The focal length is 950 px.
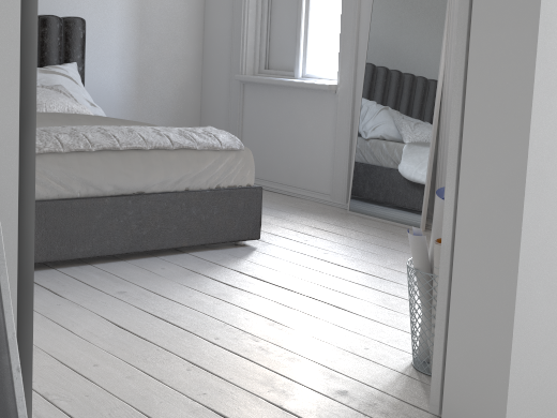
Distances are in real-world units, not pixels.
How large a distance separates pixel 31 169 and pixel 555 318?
1.57 m

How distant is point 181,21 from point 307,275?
3622mm

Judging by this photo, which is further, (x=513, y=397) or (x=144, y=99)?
(x=144, y=99)

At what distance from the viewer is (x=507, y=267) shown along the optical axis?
2.47m

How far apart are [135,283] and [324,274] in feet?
2.89

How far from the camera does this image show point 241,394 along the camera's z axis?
2.90 m

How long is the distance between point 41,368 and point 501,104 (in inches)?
65.4

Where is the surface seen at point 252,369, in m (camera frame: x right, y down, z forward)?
(-0.08, 0.52, 3.13)

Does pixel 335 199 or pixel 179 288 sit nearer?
pixel 179 288

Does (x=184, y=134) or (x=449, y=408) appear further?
(x=184, y=134)

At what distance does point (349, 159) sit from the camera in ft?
20.7

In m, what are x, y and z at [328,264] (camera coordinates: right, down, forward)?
(0.25, 0.27, 4.70)

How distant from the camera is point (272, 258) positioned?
4.76 m

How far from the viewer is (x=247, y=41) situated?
7.15 metres

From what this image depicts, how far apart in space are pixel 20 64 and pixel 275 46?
18.4ft

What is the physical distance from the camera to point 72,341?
3359mm

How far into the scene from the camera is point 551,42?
2.38 meters

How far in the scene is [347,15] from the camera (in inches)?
245

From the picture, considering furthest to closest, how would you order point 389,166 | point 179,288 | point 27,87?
point 389,166 > point 179,288 > point 27,87

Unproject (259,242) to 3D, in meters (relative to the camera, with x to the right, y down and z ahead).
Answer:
(-0.10, 0.18, 5.13)

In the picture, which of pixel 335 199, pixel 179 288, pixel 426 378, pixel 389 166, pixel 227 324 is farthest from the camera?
pixel 335 199

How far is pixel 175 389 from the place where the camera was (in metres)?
2.94

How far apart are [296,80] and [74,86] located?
1.49 metres
